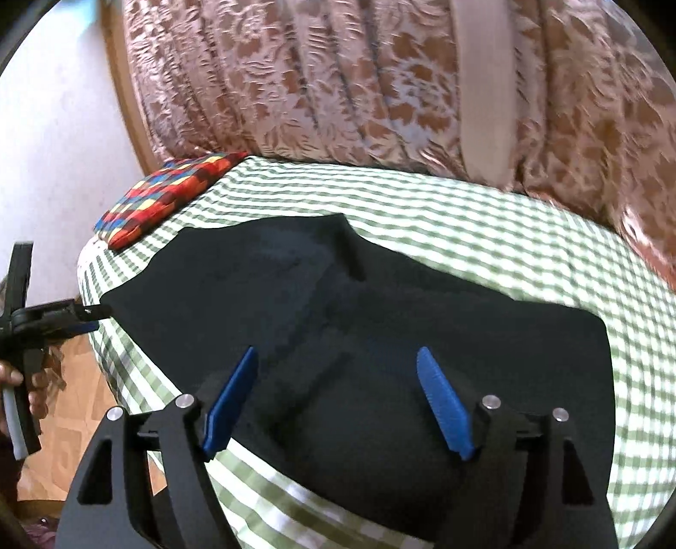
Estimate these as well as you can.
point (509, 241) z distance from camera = 28.6 centimetres
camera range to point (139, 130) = 109.3 centimetres
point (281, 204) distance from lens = 43.4 centimetres
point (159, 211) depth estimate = 47.6 centimetres
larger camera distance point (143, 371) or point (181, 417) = Point (143, 371)
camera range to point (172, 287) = 28.7 centimetres
